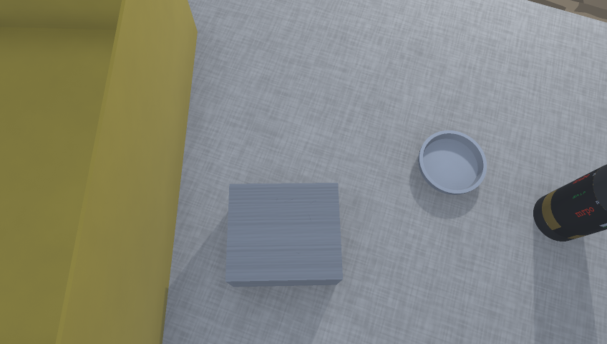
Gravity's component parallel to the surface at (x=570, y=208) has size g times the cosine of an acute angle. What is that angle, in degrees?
about 0 degrees
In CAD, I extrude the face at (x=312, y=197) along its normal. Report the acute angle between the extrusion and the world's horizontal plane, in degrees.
about 90 degrees
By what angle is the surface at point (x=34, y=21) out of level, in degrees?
about 90 degrees
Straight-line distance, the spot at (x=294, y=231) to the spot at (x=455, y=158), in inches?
about 7.4 inches
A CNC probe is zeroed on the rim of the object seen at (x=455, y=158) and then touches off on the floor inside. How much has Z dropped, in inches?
about 0.4 inches
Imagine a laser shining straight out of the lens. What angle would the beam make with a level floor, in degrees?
about 70 degrees
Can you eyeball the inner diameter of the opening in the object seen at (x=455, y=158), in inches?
about 2.3 inches
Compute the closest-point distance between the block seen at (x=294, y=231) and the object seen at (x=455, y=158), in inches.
about 3.5 inches
